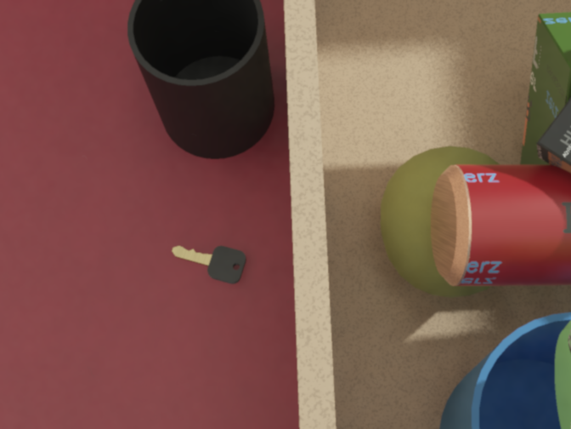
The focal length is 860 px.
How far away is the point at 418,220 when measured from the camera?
0.414 metres

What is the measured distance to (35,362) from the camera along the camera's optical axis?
0.474 m

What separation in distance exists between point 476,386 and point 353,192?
16.9 cm

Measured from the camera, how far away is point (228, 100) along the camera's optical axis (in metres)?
0.443

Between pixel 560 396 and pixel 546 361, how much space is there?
0.393 feet

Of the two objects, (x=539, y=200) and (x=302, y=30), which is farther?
(x=539, y=200)

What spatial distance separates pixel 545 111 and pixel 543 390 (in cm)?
14.4

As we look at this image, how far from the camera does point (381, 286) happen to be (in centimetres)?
47.7

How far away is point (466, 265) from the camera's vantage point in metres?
0.359

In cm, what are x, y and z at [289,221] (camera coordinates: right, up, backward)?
(0.2, -0.4, -49.4)

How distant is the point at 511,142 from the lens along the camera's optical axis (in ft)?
1.642

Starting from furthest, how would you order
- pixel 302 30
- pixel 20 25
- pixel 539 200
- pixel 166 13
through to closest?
pixel 20 25 → pixel 166 13 → pixel 539 200 → pixel 302 30

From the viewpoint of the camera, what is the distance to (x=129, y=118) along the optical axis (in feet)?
1.705

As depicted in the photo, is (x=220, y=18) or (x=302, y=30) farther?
(x=220, y=18)

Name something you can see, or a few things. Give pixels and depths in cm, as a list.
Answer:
- key (217, 262): 48.4 cm

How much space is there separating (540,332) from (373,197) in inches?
5.57

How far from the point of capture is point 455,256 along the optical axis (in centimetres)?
36.1

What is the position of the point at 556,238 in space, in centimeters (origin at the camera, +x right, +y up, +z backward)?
(11.2, -1.0, -35.7)
